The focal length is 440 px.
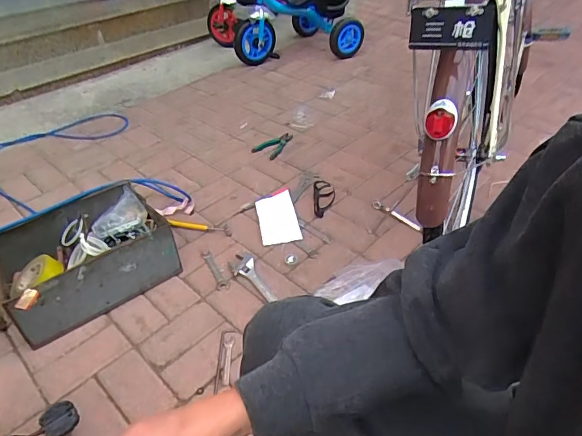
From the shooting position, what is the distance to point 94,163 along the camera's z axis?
1532 millimetres

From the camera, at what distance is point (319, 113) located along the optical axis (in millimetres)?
1770

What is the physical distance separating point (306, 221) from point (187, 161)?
527mm

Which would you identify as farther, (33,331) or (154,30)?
(154,30)

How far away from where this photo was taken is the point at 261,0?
5.818 ft

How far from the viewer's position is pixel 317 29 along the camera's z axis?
228.0cm

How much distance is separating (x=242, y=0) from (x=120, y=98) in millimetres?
659

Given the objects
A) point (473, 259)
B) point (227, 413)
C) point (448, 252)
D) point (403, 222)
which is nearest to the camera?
point (473, 259)

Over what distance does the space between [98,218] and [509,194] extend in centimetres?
110.1

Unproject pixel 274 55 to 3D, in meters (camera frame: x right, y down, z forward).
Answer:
(-0.078, -0.790, 2.127)

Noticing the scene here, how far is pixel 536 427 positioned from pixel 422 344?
0.398 ft

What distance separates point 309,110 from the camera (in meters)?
1.792

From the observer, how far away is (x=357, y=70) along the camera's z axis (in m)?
2.068

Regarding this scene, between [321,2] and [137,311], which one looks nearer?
[137,311]

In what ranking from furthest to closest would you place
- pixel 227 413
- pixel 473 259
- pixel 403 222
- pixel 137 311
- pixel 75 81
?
pixel 75 81
pixel 403 222
pixel 137 311
pixel 227 413
pixel 473 259

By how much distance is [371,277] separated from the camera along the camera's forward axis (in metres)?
1.026

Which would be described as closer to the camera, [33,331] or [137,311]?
[33,331]

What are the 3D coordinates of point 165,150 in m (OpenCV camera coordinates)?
(-0.462, -0.249, 1.603)

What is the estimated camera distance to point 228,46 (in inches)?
85.58

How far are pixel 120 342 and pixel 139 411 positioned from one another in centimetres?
17.9

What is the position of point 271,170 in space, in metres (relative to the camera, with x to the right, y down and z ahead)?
(-0.069, -0.165, 1.514)

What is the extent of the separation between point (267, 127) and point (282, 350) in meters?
1.401

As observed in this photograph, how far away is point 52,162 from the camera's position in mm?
1530
